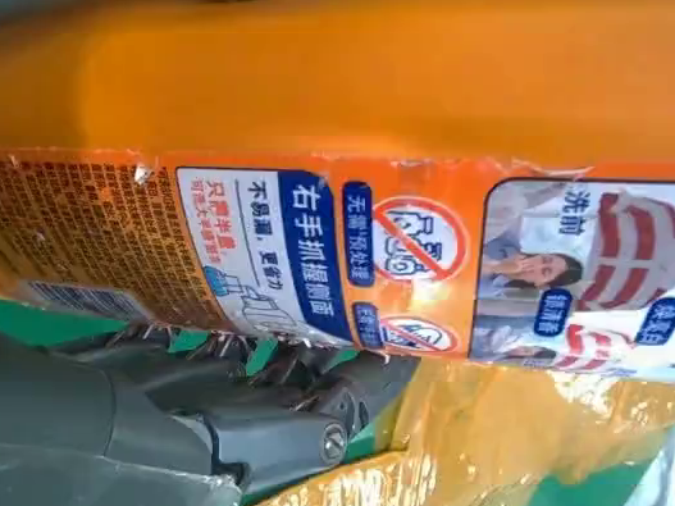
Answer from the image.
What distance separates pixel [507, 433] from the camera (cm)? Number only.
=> 42.7
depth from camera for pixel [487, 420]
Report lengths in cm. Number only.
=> 40.2
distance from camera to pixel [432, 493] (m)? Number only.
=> 0.449
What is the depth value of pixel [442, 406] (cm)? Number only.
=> 36.8
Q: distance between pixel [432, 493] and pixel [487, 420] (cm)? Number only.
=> 9.3
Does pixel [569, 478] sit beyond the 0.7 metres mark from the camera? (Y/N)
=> N.
